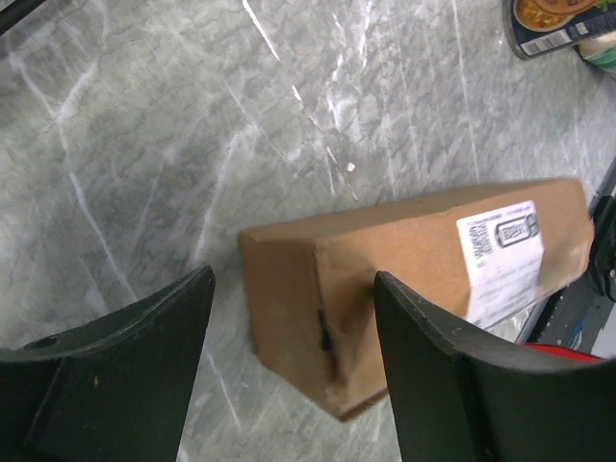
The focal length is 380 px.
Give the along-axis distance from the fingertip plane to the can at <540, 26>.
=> 26.1 centimetres
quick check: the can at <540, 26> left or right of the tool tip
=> right
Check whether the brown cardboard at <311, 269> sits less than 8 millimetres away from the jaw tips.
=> no
